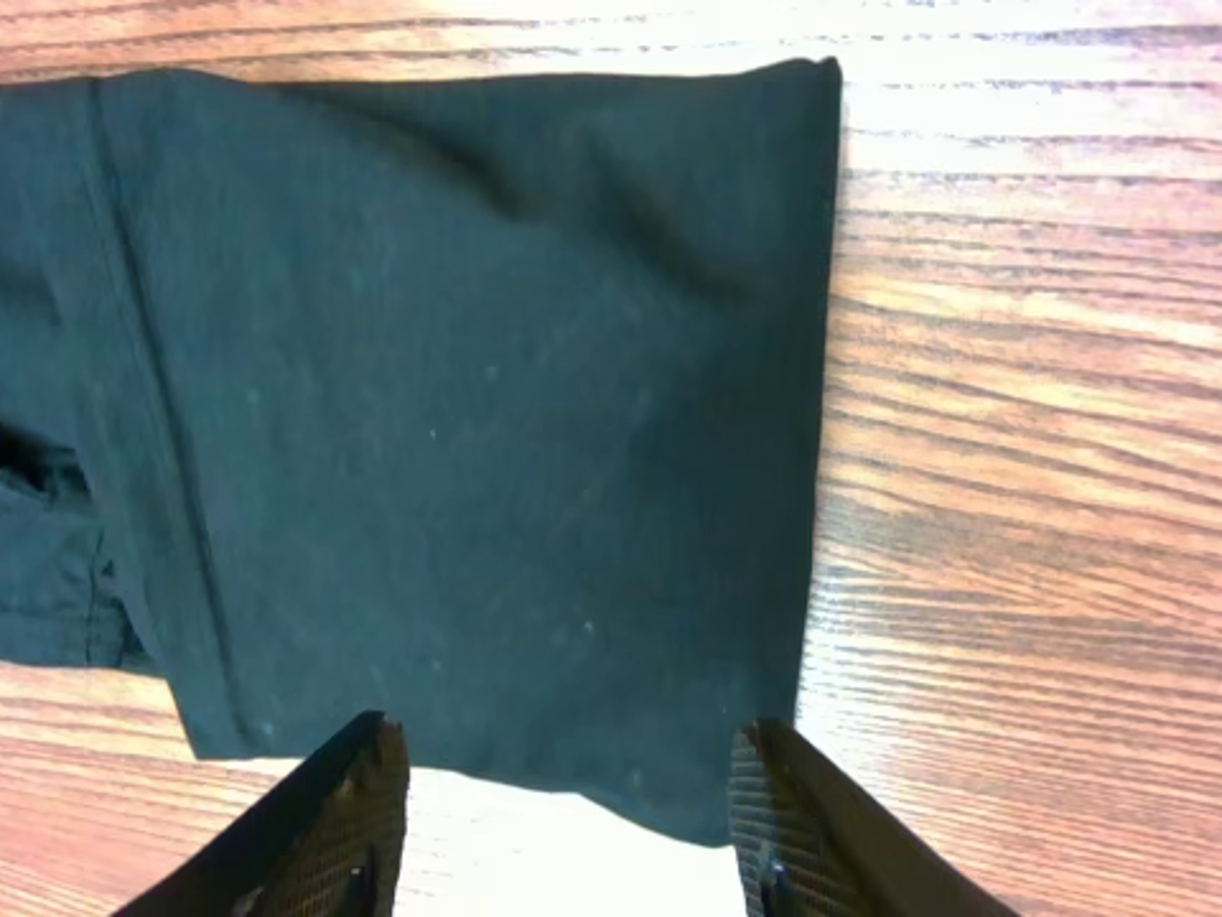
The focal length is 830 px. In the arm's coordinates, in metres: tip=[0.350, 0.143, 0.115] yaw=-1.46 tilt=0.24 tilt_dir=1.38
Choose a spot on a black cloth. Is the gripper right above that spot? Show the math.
Black cloth: pixel (294, 485)
Spot straight below the gripper: (673, 447)
Gap right in the picture ≈ -0.093 m
Gap up in the picture ≈ -0.014 m
Picture right, in the arm's axes = (cos(yaw), sin(yaw)) = (cos(-1.46), sin(-1.46)) = (0.111, -0.994)
Picture up, in the arm's axes = (-sin(yaw), cos(yaw)) = (0.994, 0.111)
Move = gap right × picture right + gap up × picture up = -0.093 × (0.111, -0.994) + (-0.014) × (0.994, 0.111) = (-0.024, 0.091) m
New position = tip + move = (0.350, 0.143) + (-0.024, 0.091) = (0.326, 0.234) m
Distance to move = √((-0.024)² + 0.091²) = 0.094 m
Lined up (within 0.02 m)? 0.094 ≥ 0.02, so no
